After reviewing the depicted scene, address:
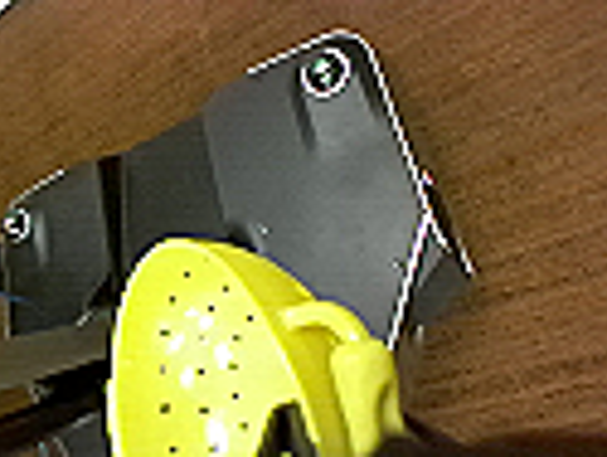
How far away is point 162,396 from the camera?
0.620 ft

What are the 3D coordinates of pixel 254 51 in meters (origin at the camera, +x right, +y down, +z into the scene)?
(-0.092, -0.334, 0.820)

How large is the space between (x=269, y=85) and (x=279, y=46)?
0.309 m

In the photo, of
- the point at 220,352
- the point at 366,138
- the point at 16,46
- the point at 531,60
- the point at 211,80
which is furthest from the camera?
the point at 16,46

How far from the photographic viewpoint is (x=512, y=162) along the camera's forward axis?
2.243 ft

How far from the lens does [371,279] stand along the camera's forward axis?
0.445m

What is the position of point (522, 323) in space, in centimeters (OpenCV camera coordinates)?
(32.2, 14.1, 67.6)

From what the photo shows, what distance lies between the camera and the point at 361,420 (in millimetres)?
118

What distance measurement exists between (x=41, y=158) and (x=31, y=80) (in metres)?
0.188

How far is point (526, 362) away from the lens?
0.672 m

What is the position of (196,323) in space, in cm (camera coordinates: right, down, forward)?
(-4.7, 4.2, 19.2)

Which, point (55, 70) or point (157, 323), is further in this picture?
point (55, 70)

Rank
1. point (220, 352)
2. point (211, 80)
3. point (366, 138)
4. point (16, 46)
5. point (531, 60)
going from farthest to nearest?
point (16, 46) → point (211, 80) → point (531, 60) → point (366, 138) → point (220, 352)

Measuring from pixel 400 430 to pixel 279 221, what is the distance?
0.387m

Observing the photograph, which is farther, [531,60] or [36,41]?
[36,41]

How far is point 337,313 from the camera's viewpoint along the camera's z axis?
0.443ft

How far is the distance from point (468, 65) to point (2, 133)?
1047 mm

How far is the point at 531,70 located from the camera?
67.5cm

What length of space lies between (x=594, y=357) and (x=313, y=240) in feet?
1.518

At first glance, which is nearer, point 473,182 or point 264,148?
point 264,148

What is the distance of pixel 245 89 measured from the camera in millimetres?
546

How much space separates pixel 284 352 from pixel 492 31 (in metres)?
0.721

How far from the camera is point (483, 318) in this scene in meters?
0.689
